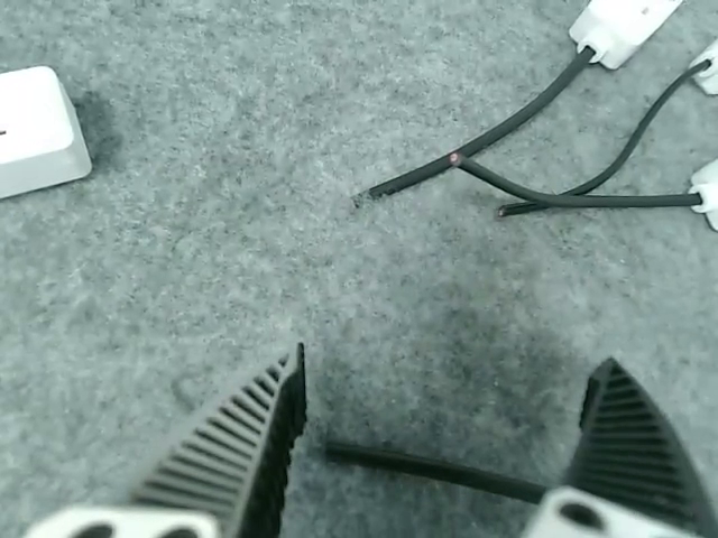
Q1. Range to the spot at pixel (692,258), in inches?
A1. Depth: 7 inches.

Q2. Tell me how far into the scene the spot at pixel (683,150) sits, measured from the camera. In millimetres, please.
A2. About 183 millimetres from the camera.

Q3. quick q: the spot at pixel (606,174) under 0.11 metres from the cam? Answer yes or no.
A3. no

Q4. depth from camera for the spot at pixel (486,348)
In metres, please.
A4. Around 0.15 metres.

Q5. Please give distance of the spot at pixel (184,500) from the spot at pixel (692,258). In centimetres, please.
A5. approx 17 centimetres

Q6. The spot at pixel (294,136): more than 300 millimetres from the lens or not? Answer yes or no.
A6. no

